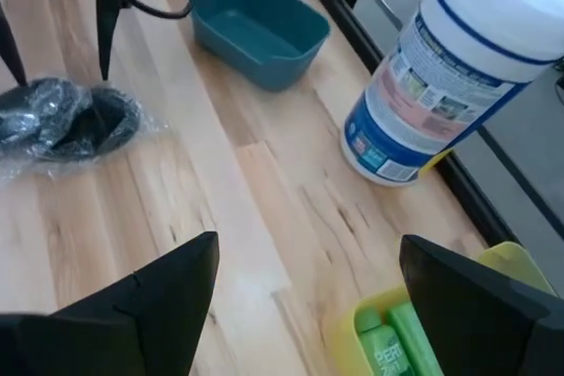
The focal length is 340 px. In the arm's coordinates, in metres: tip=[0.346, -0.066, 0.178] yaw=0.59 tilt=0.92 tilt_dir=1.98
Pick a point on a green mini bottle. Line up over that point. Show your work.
Green mini bottle: pixel (378, 338)
Going straight down, the gripper lands at: (236, 334)
Gap right in the image ≈ 0.114 m
Gap up in the image ≈ -0.003 m
Image right, in the arm's axes = (cos(yaw), sin(yaw)) = (cos(0.59), sin(0.59)) = (0.831, 0.556)
Image up, in the arm's axes = (-sin(yaw), cos(yaw)) = (-0.556, 0.831)
Move = gap right × image right + gap up × image up = 0.114 × (0.831, 0.556) + (-0.003) × (-0.556, 0.831) = (0.096, 0.061) m
Target = tip + move = (0.346, -0.066) + (0.096, 0.061) = (0.442, -0.005) m
Distance to move = √(0.096² + 0.061²) = 0.114 m
Lined up to begin with (within 0.02 m)? 0.114 ≥ 0.02, so no
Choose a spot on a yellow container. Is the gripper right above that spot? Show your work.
Yellow container: pixel (506, 257)
Going straight down, the gripper lands at: (236, 334)
Gap right in the image ≈ 0.225 m
Gap up in the image ≈ 0.061 m
Image right, in the arm's axes = (cos(yaw), sin(yaw)) = (cos(0.59), sin(0.59)) = (0.831, 0.556)
Image up, in the arm's axes = (-sin(yaw), cos(yaw)) = (-0.556, 0.831)
Move = gap right × image right + gap up × image up = 0.225 × (0.831, 0.556) + 0.061 × (-0.556, 0.831) = (0.153, 0.176) m
Target = tip + move = (0.346, -0.066) + (0.153, 0.176) = (0.499, 0.110) m
Distance to move = √(0.153² + 0.176²) = 0.233 m
Lined up (within 0.02 m)? 0.233 ≥ 0.02, so no
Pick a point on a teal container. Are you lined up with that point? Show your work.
Teal container: pixel (264, 34)
Going straight down, the gripper lands at: (236, 334)
Gap right in the image ≈ 0.013 m
Gap up in the image ≈ 0.362 m
Image right, in the arm's axes = (cos(yaw), sin(yaw)) = (cos(0.59), sin(0.59)) = (0.831, 0.556)
Image up, in the arm's axes = (-sin(yaw), cos(yaw)) = (-0.556, 0.831)
Move = gap right × image right + gap up × image up = 0.013 × (0.831, 0.556) + 0.362 × (-0.556, 0.831) = (-0.190, 0.308) m
Target = tip + move = (0.346, -0.066) + (-0.190, 0.308) = (0.156, 0.242) m
Distance to move = √((-0.190)² + 0.308²) = 0.362 m
Lined up (within 0.02 m)? 0.362 ≥ 0.02, so no
